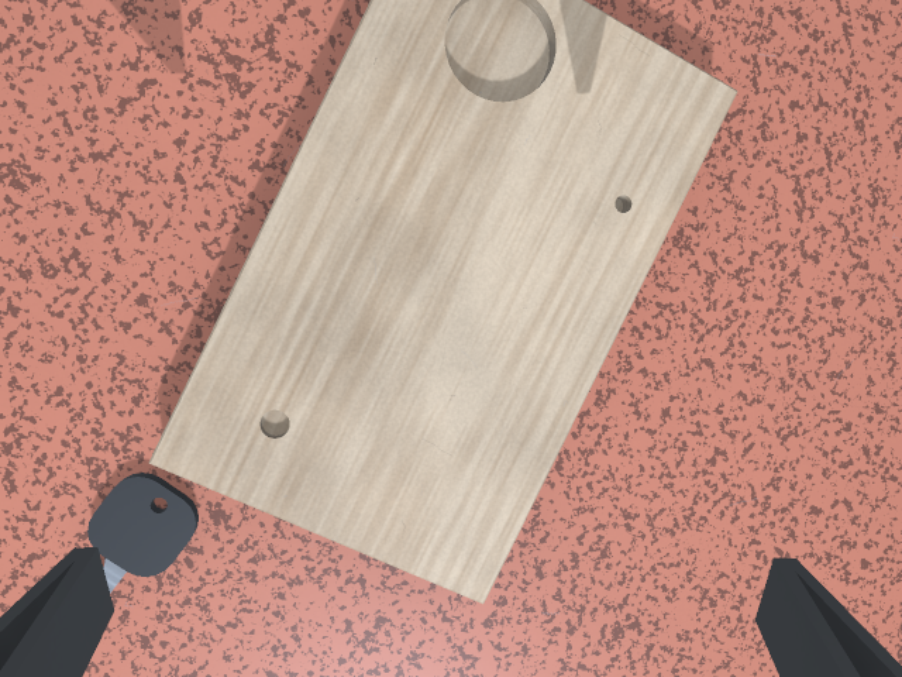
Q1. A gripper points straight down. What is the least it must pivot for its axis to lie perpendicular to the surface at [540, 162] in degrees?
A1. 0

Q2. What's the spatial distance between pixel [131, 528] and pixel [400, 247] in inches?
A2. 3.7

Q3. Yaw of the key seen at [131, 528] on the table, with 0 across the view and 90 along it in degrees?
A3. 52

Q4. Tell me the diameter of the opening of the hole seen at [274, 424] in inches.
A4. 0.3

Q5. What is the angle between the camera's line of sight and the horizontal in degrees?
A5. 81

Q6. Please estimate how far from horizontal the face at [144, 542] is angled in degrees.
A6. 0

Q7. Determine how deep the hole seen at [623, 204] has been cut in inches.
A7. 0.2

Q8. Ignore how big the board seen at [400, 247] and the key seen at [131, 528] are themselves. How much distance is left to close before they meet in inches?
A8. 0.3

